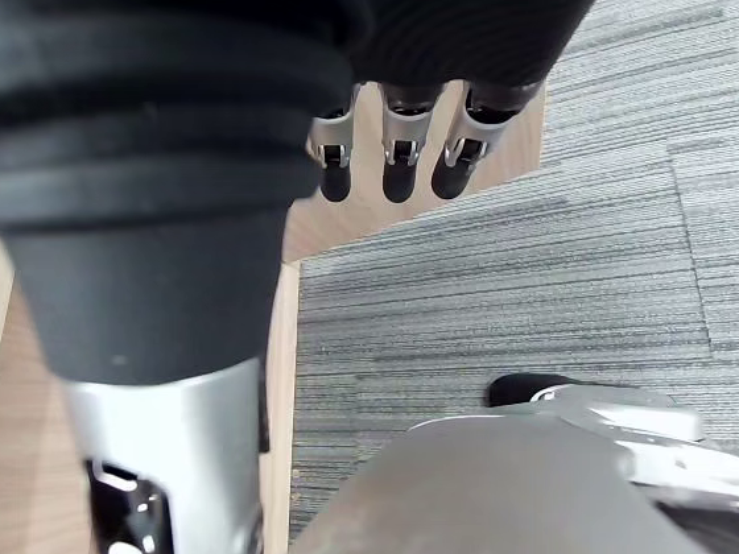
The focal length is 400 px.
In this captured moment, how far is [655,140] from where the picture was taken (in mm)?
618

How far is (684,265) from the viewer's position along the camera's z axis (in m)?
0.56

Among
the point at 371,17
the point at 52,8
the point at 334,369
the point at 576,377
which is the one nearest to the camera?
the point at 52,8

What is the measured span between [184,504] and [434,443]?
0.231ft

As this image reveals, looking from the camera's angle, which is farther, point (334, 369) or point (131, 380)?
point (334, 369)

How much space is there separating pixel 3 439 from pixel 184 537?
1.178ft

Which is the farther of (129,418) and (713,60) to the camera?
(713,60)

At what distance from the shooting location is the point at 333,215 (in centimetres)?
62.8

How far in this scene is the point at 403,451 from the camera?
0.384ft

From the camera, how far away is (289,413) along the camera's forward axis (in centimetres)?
66.8

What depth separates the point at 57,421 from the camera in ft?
1.16

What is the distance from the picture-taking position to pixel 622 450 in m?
0.13

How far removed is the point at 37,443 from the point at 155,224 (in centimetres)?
41.7

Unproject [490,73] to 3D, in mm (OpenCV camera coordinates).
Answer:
(25, -43, 87)

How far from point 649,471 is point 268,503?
591mm

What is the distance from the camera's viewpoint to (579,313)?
583mm

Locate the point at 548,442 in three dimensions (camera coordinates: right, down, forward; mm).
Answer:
(46, 43, 107)

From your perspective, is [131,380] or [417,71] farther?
[417,71]

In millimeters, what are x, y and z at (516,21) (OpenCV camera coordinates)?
(25, -44, 72)

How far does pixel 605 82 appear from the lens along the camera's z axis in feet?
2.18

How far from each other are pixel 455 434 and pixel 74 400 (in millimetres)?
94

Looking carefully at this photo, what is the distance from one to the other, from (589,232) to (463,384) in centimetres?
28.8

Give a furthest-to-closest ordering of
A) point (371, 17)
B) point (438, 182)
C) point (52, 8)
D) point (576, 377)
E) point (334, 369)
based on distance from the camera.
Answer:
point (334, 369) → point (576, 377) → point (438, 182) → point (371, 17) → point (52, 8)
